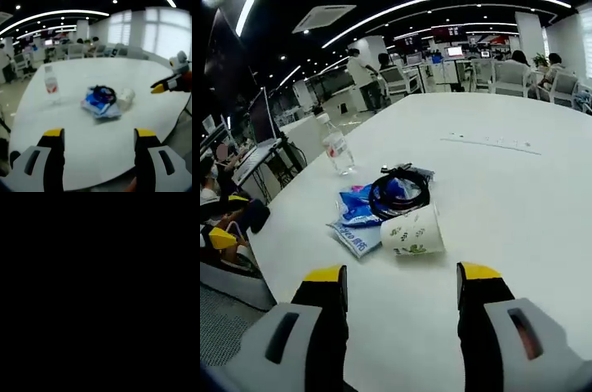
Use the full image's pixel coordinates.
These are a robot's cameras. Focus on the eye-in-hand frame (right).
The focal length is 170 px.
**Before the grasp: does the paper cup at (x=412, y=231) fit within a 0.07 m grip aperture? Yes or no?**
Yes.

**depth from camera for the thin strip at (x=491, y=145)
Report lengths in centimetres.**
39.7 cm.

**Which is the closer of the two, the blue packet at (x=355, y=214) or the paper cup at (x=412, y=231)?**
The paper cup.

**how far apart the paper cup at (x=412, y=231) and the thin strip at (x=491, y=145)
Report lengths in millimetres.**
341 mm.

